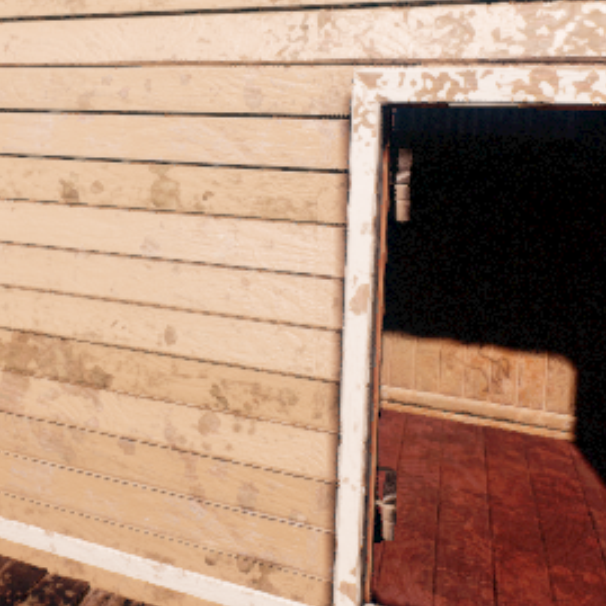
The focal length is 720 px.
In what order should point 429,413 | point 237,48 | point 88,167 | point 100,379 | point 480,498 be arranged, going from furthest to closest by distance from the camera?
point 429,413 → point 480,498 → point 100,379 → point 88,167 → point 237,48

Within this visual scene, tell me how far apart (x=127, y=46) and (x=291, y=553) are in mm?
2278

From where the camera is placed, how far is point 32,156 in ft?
10.3

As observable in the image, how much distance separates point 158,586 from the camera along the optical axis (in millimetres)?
3568

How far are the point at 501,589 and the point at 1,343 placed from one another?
8.46ft

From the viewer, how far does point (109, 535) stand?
3.57m

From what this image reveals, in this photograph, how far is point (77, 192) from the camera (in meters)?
3.14

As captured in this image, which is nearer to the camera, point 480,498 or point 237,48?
point 237,48

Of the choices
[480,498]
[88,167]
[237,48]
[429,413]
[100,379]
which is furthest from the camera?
[429,413]

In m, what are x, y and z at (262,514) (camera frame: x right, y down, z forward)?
(-0.21, 0.87, 3.35)

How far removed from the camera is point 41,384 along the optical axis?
345cm

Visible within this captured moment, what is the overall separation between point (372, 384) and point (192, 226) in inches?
38.4

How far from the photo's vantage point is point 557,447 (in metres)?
5.39

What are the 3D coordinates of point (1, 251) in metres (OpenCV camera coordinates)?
(-1.46, -0.24, 3.31)

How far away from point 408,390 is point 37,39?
3.71 m

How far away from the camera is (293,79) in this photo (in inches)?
112

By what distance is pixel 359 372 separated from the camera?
2.98 m

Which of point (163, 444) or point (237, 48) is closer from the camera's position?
point (237, 48)

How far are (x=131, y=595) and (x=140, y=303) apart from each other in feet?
4.61

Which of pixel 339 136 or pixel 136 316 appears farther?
pixel 136 316

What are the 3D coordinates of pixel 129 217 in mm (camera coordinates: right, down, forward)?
(-776, -382, 3134)

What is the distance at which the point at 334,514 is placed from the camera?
328cm

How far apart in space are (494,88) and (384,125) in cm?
46
